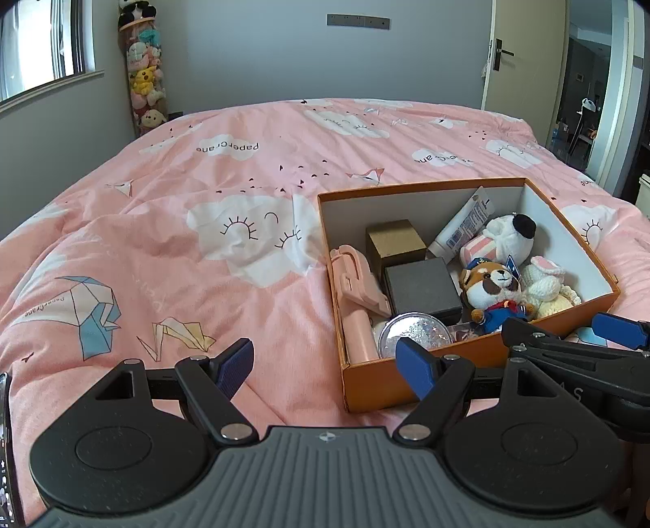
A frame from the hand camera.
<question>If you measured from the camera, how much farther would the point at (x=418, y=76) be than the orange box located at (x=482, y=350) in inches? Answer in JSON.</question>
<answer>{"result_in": 63}</answer>
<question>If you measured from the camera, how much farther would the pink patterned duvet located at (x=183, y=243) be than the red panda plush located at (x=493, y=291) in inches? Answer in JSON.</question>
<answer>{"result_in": 4}</answer>
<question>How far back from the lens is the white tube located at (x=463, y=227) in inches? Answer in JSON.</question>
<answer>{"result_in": 14}</answer>
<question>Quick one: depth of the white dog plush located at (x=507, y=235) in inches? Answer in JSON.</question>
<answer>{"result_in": 13}</answer>
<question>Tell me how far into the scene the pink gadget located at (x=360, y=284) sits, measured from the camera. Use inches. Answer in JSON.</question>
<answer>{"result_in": 12}</answer>
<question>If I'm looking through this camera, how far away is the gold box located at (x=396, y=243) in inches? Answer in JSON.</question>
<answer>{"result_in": 14}</answer>
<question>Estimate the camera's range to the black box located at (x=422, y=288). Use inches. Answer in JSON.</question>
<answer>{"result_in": 12}</answer>
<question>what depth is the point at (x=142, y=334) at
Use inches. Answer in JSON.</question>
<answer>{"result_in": 11}</answer>
